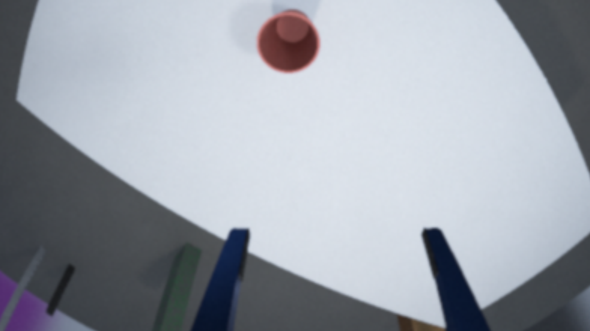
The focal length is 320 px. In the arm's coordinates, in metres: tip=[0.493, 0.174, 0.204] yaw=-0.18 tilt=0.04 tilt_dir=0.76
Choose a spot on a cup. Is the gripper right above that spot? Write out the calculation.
Cup: pixel (288, 42)
Where the gripper would land: (319, 49)
Offset right in the picture ≈ -0.041 m
Offset up in the picture ≈ -0.016 m (measured parallel to the ground, though from here the point appears above the landing spot)
Picture right, in the arm's axes = (cos(yaw), sin(yaw)) = (cos(-0.18), sin(-0.18)) = (0.984, -0.179)
Picture up, in the arm's axes = (-sin(yaw), cos(yaw)) = (0.179, 0.984)
Move = offset right × picture right + offset up × picture up = -0.041 × (0.984, -0.179) + (-0.016) × (0.179, 0.984) = (-0.043, -0.008) m
Target = tip + move = (0.493, 0.174) + (-0.043, -0.008) = (0.450, 0.166) m
Length of the move = √((-0.043)² + (-0.008)²) = 0.044 m
Lined up (within 0.02 m)? 0.044 ≥ 0.02, so no
